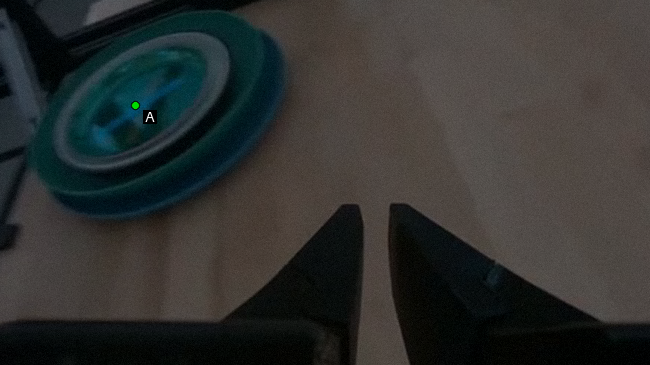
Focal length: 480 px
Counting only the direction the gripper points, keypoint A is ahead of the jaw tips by 35.3 cm.
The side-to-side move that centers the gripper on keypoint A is 19.9 cm to the left.
